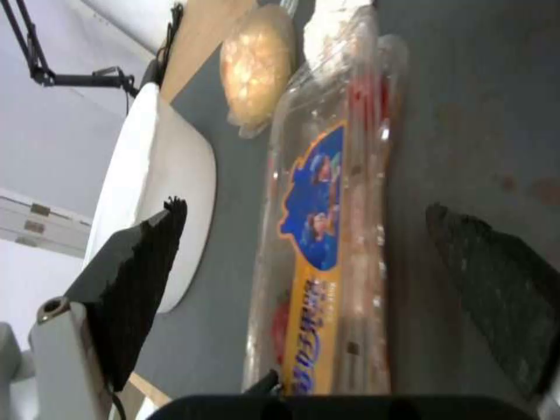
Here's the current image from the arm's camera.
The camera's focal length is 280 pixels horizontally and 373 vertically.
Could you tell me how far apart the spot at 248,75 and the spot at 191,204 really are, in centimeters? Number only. 12.3
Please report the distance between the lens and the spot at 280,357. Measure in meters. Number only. 0.169
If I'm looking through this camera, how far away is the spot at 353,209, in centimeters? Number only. 15.1
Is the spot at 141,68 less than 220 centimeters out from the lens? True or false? True.
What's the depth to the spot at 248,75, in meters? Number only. 0.265
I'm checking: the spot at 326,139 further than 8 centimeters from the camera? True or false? True.
